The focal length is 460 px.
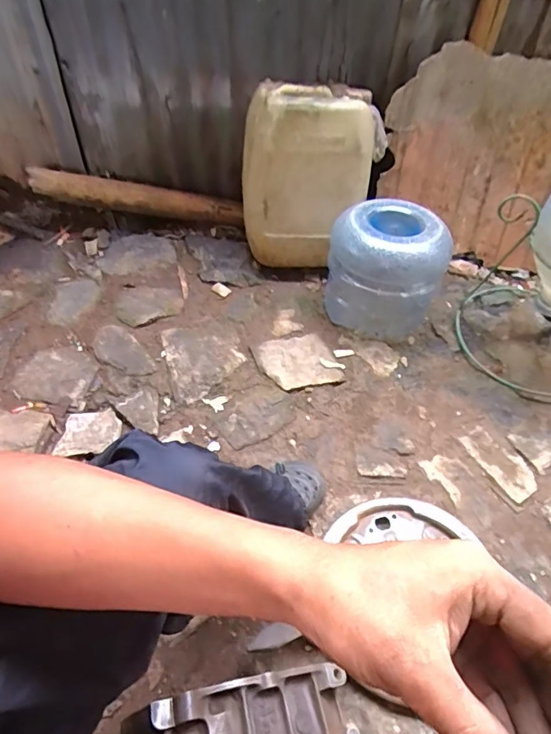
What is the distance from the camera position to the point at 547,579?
0.793m

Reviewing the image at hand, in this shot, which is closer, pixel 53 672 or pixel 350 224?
pixel 53 672

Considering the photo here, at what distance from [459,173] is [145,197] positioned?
79.9 centimetres

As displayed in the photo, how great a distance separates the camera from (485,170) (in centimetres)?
116.9

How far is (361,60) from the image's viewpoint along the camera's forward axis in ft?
3.666

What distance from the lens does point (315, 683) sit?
0.554 m

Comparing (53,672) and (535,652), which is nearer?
(535,652)

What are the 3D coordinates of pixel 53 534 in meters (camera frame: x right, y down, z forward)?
(-0.125, 0.094, 0.261)

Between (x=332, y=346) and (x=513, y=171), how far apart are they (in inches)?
25.50

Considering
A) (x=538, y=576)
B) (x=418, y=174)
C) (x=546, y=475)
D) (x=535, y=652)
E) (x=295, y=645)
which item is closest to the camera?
(x=535, y=652)

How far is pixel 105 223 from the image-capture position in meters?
1.248

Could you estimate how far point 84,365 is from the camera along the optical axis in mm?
981

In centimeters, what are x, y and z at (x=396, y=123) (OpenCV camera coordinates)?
(29.0, -58.3, 110.8)

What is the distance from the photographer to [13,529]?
0.267 metres

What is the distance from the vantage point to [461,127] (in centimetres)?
111.7

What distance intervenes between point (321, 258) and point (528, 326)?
21.13 inches

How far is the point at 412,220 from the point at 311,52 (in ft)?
1.621

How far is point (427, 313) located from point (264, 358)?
0.435m

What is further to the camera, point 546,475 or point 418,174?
point 418,174

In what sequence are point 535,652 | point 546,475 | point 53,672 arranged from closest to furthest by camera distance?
point 535,652 → point 53,672 → point 546,475

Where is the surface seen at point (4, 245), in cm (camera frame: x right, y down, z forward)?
(-65.1, -29.1, 111.1)

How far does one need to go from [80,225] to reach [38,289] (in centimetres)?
27.6

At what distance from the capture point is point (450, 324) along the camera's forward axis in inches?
45.05
